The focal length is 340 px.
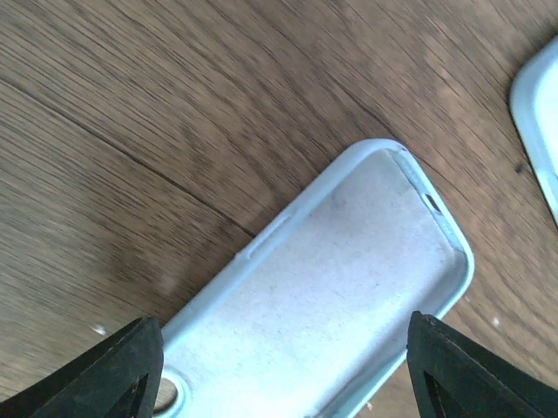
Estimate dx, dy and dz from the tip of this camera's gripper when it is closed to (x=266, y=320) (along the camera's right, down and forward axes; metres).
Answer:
(-0.006, 0.005, 0.028)

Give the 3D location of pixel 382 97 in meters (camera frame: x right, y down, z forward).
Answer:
(0.035, -0.041, 0.121)

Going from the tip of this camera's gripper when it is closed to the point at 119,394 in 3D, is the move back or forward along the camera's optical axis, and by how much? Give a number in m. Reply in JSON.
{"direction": "back", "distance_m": 0.023}

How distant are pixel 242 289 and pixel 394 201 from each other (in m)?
0.066

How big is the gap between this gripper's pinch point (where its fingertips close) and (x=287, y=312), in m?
0.030

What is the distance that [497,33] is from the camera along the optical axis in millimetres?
131

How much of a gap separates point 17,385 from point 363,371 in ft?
0.398

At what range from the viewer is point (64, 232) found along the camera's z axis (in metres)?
0.097

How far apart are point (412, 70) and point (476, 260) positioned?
8.7cm

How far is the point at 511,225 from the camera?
0.153 metres

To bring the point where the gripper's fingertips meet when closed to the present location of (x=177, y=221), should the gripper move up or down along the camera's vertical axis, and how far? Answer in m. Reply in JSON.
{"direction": "up", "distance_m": 0.032}

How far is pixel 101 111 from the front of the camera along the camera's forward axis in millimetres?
95

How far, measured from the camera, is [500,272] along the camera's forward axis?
0.156 metres

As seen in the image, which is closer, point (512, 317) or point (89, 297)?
point (89, 297)

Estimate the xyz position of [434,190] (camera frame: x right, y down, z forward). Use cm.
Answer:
(6.0, -0.9, 13.4)

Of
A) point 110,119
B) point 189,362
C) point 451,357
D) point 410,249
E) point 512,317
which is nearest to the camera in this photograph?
point 451,357

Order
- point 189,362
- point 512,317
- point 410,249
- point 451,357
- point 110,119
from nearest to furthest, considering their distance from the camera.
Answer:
point 451,357, point 110,119, point 189,362, point 410,249, point 512,317

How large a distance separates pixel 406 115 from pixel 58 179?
0.379 feet

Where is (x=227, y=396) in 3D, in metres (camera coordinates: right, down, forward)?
(-0.020, 0.068, 0.125)

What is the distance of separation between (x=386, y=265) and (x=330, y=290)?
0.083 ft

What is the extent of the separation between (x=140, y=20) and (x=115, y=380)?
0.091 metres

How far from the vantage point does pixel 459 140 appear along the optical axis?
0.135 m

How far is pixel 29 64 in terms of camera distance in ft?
0.287

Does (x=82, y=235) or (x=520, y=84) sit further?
(x=520, y=84)

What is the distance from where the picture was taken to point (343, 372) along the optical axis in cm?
13.9

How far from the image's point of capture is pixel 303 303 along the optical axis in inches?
4.99
